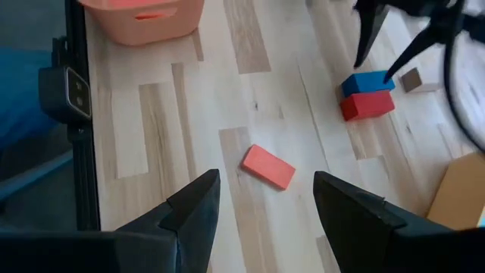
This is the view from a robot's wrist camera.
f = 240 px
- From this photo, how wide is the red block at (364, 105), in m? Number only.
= 0.032
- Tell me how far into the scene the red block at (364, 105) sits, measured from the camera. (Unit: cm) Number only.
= 32.2
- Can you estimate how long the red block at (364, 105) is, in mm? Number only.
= 67
